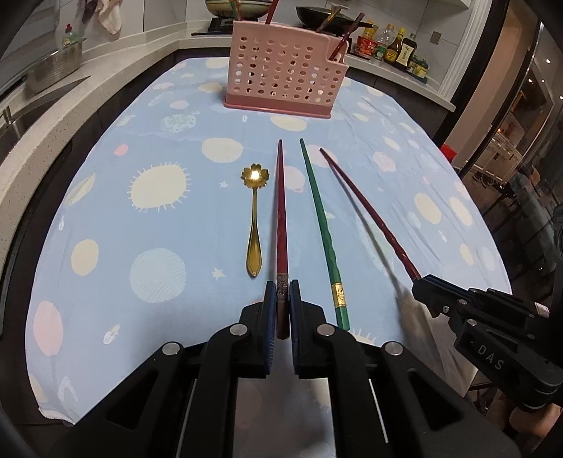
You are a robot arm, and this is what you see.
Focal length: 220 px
whats closer to the camera the surface at [170, 84] or the surface at [390, 268] Answer: the surface at [390, 268]
I want to know how far the surface at [170, 84] is from the surface at [370, 213]. [centimeters] Answer: 44.5 centimetres
Compared to the surface at [152, 281], how much farther from the lens is the surface at [332, 123] in centimeters? Answer: 18.8 centimetres
How far does the surface at [390, 268] sit from the surface at [224, 270] in centimeters? Answer: 15.1 centimetres
Is the surface at [224, 270] out past 10 centimetres from the camera? Answer: yes
Give me the depth of the surface at [435, 356]. [centimeters] Answer: 14.3 centimetres
